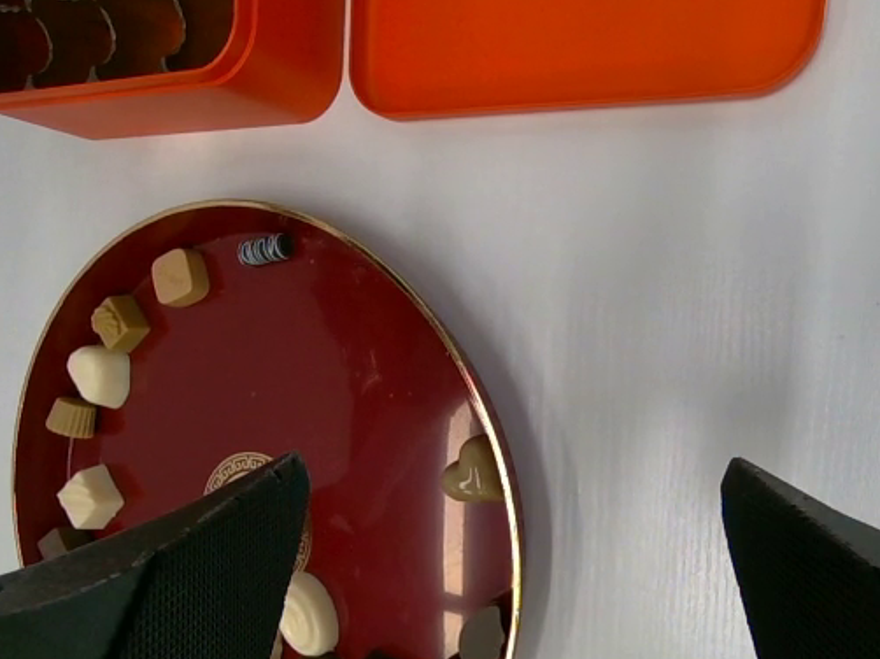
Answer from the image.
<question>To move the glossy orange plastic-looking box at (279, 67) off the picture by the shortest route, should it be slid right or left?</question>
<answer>left</answer>
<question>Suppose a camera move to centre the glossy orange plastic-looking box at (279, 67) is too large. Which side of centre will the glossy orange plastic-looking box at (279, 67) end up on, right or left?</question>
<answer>right</answer>
